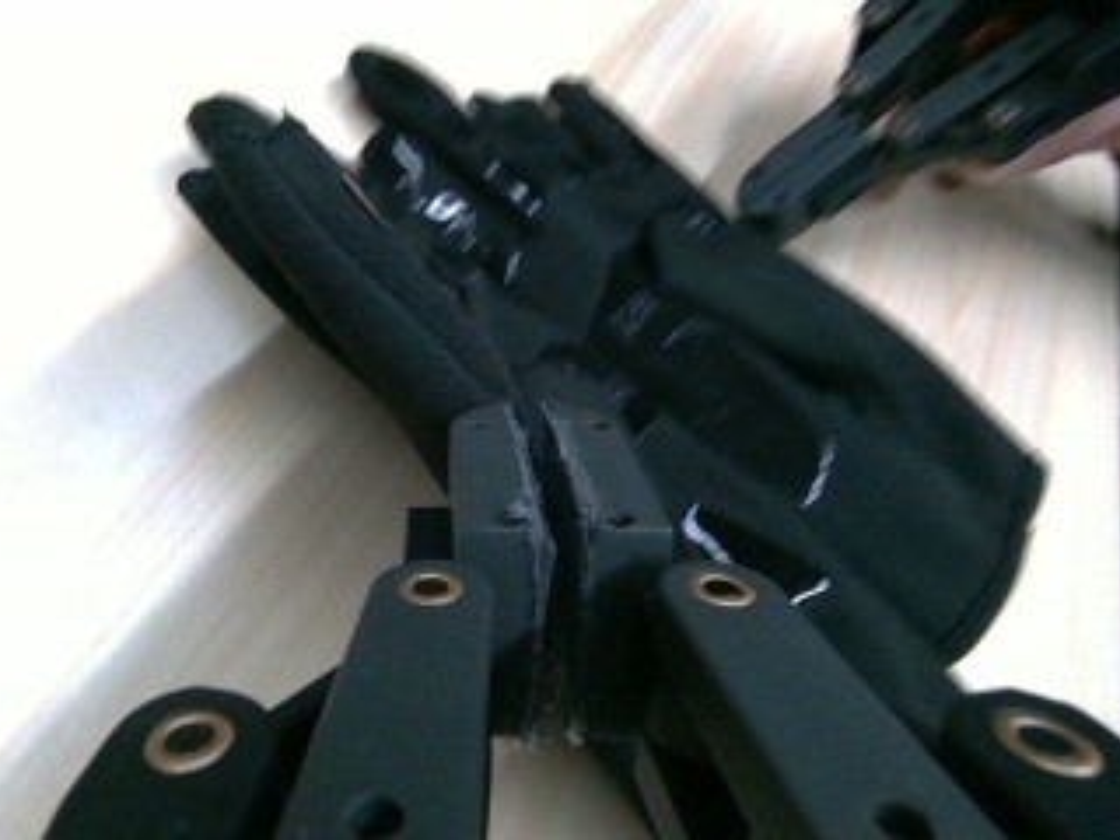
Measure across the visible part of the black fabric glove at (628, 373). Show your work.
Physical span ≈ 18.7 cm
Edge pixels: (361, 163), (968, 642)
Apparent span = √((968 - 361)² + (642 - 163)²) = 773 px
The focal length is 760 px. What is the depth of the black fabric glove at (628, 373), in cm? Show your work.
Depth = focal length × physical span / apparent span = 760 × 18.7 / 773 = 18.4 cm
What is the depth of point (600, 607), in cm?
8.1
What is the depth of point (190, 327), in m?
0.17
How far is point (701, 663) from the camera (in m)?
0.06
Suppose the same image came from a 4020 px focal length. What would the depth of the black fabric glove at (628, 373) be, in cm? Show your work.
Depth = focal length × physical span / apparent span = 4020 × 18.7 / 773 = 97.2 cm
